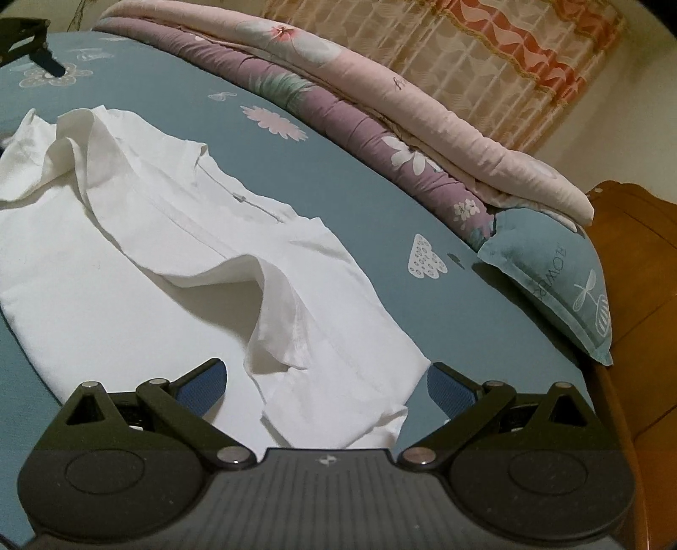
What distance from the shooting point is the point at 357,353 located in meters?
0.234

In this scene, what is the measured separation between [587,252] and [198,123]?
0.831 meters

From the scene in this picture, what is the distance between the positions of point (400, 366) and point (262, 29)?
2.790ft

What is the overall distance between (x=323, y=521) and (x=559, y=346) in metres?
0.726

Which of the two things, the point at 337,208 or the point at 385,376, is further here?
the point at 337,208

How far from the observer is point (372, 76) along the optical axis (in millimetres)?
591

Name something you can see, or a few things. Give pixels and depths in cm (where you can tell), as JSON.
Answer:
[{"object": "patterned curtain", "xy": [487, 51], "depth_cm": 145.5}, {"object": "teal pillow", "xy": [550, 275], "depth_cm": 50.9}, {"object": "wooden headboard", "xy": [635, 275]}]

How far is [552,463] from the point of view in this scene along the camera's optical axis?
44mm

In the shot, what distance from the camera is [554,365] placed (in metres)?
0.468

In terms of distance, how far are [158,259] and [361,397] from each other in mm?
167

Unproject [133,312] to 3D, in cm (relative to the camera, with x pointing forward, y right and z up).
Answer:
(16.1, -11.4, -1.2)

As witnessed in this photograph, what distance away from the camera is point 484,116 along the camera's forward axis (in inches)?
67.91

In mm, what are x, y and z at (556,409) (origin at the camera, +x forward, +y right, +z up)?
(69, 67, -34)

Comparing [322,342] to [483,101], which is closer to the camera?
[322,342]

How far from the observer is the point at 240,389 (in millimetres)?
167

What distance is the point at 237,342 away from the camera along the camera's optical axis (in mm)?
186

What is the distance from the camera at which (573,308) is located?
50.9cm

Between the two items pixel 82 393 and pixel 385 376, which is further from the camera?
pixel 385 376
